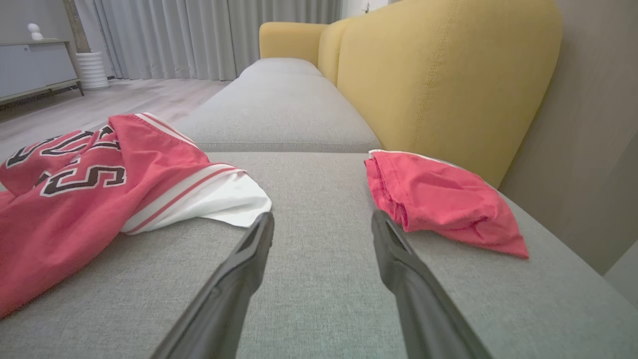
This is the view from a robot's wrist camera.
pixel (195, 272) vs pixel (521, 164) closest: pixel (195, 272)
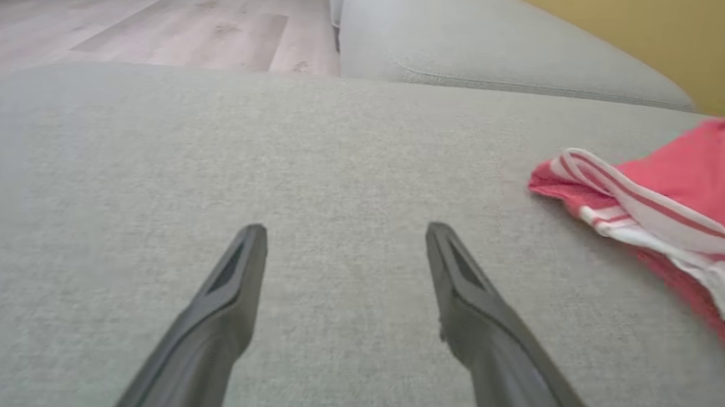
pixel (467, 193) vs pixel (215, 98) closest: pixel (467, 193)
